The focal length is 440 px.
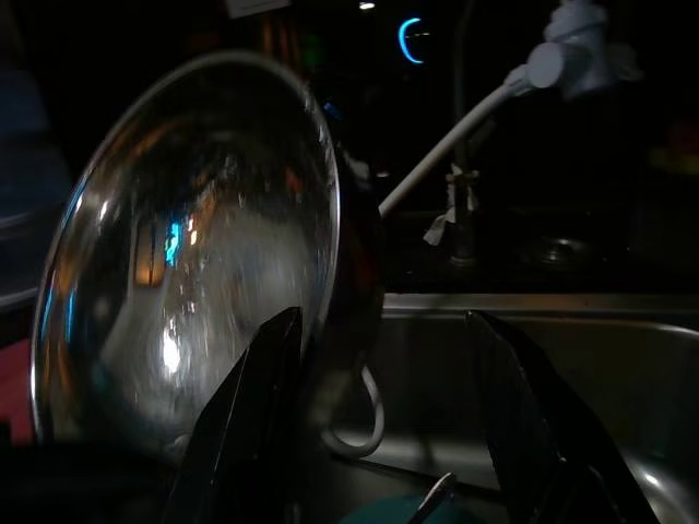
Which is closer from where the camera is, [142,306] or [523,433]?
[523,433]

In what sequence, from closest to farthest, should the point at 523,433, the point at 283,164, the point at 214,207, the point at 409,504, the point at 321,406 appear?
1. the point at 523,433
2. the point at 321,406
3. the point at 283,164
4. the point at 214,207
5. the point at 409,504

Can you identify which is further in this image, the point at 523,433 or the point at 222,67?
the point at 222,67

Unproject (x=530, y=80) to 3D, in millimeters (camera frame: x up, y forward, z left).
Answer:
(123, 306, -127)

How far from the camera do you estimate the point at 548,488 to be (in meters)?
0.068

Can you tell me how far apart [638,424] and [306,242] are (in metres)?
0.469

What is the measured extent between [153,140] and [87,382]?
0.357ft

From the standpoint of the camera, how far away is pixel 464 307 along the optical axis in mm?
488

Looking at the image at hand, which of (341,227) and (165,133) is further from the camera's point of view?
(165,133)

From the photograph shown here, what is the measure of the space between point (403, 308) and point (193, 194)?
344 millimetres

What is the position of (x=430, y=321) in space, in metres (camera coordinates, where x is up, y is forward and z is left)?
(-0.074, 0.497, -0.093)

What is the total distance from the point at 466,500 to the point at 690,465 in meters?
0.220

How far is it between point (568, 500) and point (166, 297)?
0.174 m

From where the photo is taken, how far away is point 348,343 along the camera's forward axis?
0.109 meters

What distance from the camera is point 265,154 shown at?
0.549 ft

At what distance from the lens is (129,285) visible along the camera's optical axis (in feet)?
0.660

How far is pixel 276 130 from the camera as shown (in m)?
0.158

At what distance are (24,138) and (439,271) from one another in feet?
1.924

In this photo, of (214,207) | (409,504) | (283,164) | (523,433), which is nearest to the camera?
(523,433)

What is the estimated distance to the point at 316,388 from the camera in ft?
0.330

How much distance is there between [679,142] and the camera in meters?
0.427

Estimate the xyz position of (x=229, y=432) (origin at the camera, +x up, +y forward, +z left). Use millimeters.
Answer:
(-28, 69, 19)

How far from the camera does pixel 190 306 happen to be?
0.624 ft
